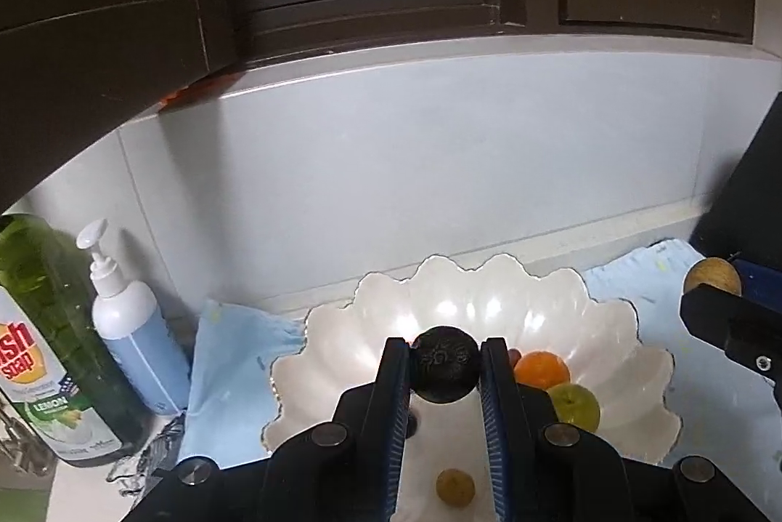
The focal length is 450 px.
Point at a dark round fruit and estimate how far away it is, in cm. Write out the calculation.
Pixel: (447, 358)
Endpoints: (444, 403), (447, 327)
Size in the image = √((447 − 444)² + (403 − 327)²) = 76 px
Physical size ≈ 2.1 cm
Depth = focal length × physical size / size in the image = 450 × 2.1 / 76 = 12.4 cm
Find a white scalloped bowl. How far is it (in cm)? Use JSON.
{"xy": [552, 312], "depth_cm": 37.3}
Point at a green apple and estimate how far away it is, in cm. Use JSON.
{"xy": [576, 407], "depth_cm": 27.4}
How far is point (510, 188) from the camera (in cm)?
40.9
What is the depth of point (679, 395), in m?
0.32
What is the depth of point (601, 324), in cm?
34.1
